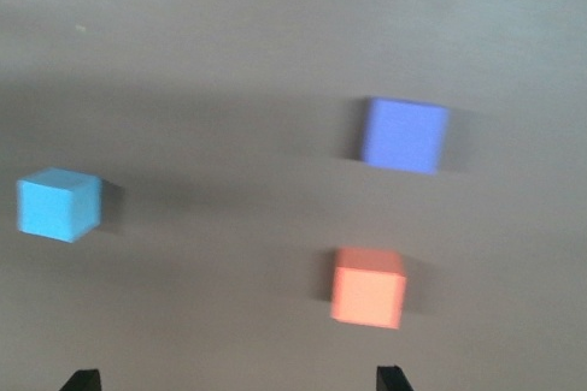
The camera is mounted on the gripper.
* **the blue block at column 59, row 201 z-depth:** 489 mm
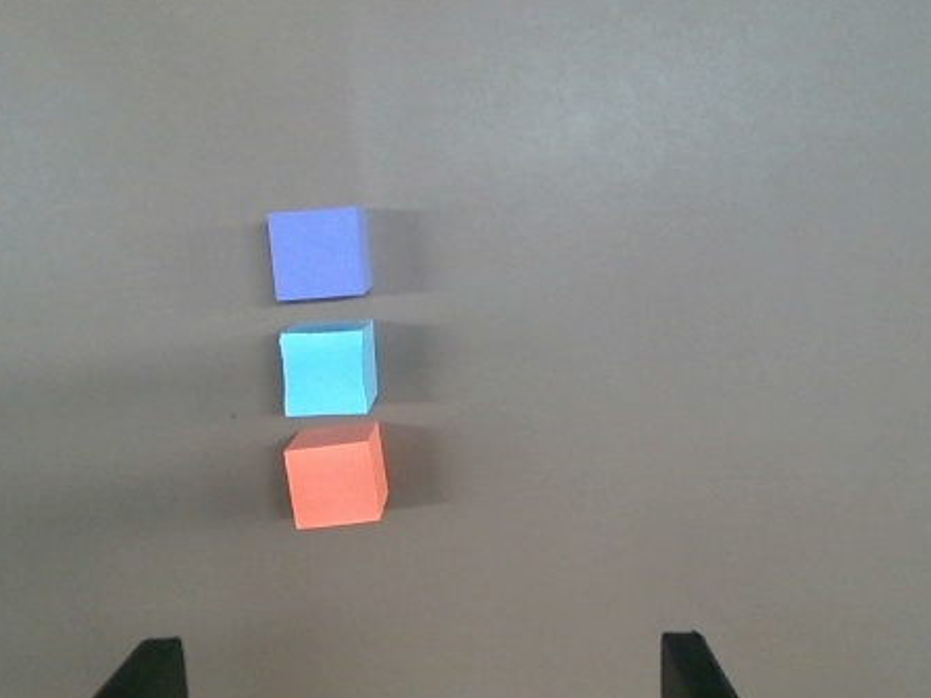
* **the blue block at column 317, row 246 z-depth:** 549 mm
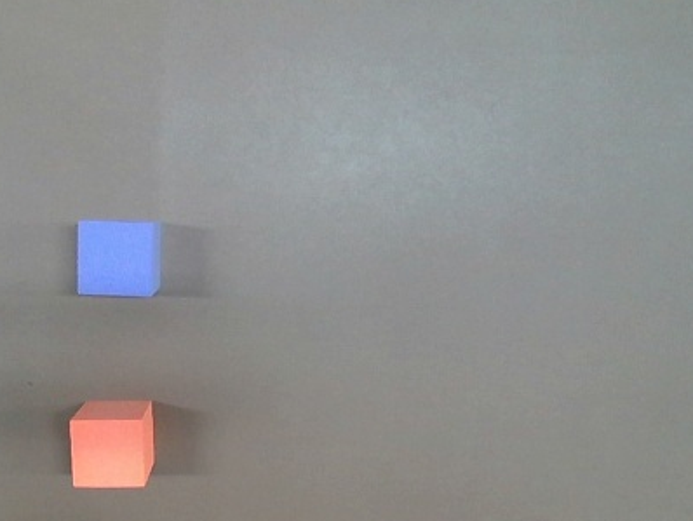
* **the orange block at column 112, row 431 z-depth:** 569 mm
